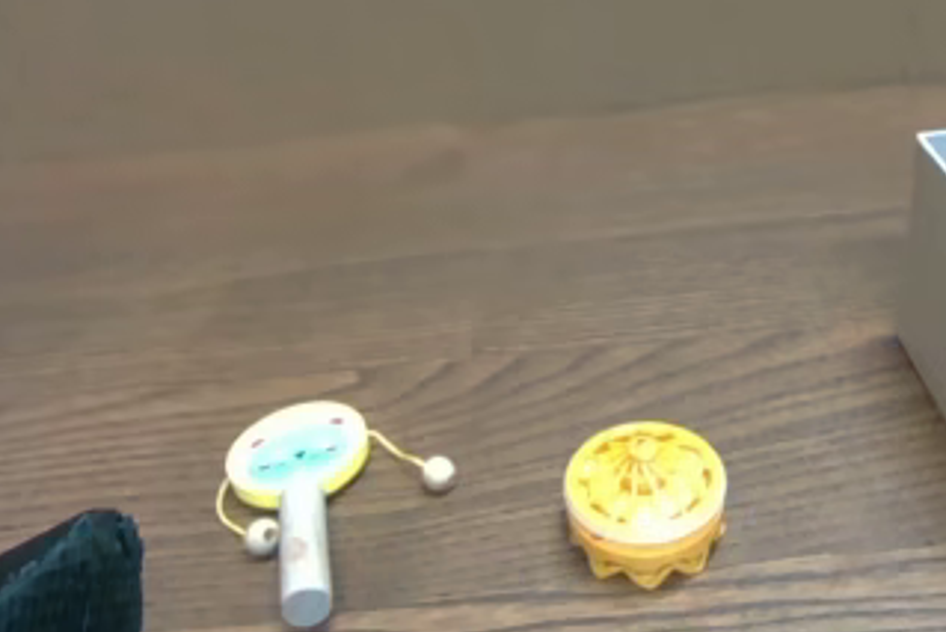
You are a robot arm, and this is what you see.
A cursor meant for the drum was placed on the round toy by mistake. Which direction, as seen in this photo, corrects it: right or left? left
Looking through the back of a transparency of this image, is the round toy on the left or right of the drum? left
